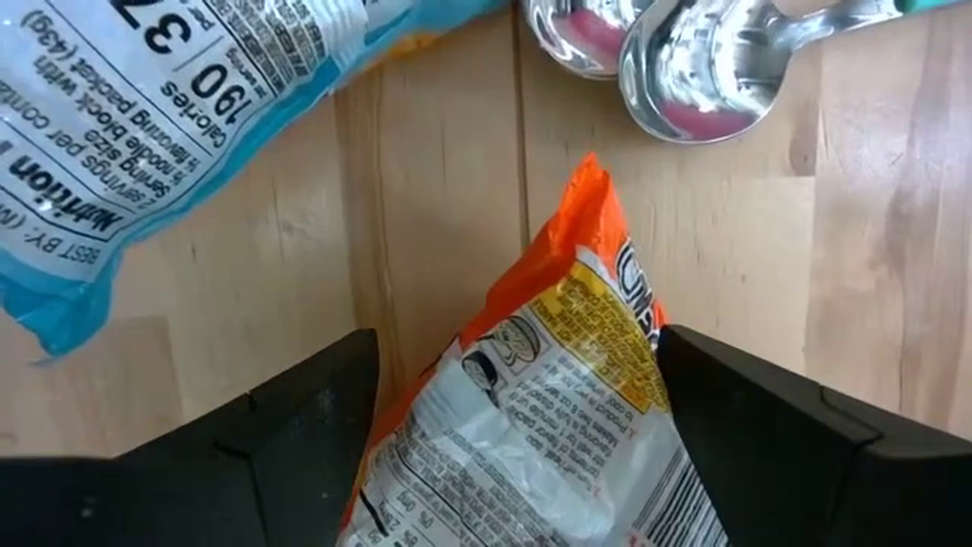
Decreasing the gripper's distance from the blue-and-white noodle packet at (167,113) requires a lateral move to the left.
If the blue-and-white noodle packet at (167,113) were picked up and set down at the orange snack packet at (555,411), it would have traveled across the image to the right.
Gripper direction (vertical, image) to get away from the blue-and-white noodle packet at (167,113): down.
